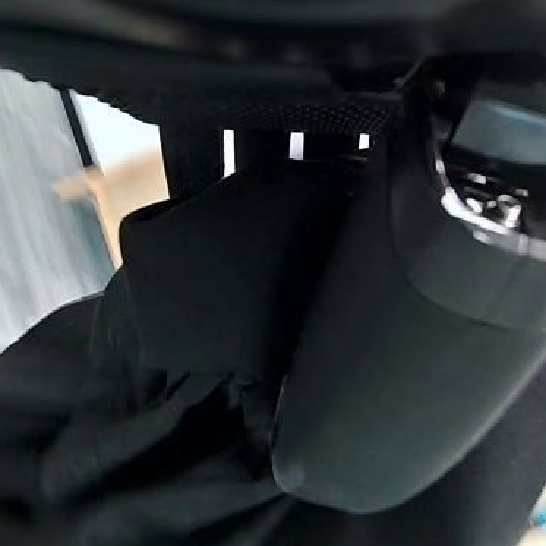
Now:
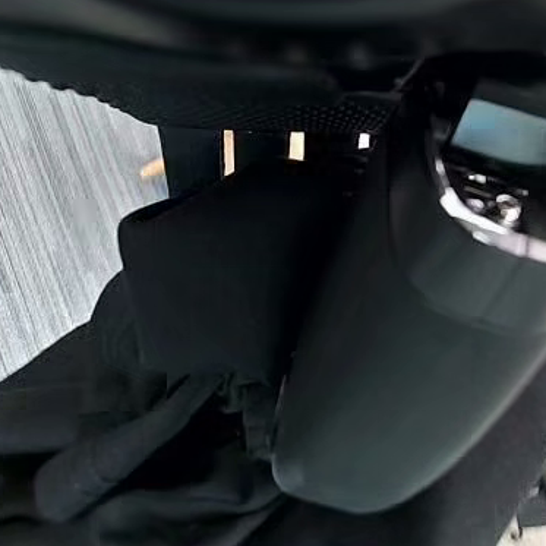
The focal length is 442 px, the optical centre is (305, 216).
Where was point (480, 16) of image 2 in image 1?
on the gripper
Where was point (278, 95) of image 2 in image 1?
on the gripper
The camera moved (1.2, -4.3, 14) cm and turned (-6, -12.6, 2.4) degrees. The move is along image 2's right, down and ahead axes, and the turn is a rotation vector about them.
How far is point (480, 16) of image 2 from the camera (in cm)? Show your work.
Same point in image 1: it moves with the camera, so can't triangulate
Estimated depth: about 5.1 cm
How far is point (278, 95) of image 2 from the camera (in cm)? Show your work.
Same point in image 1: it moves with the camera, so can't triangulate
Estimated depth: about 6.7 cm
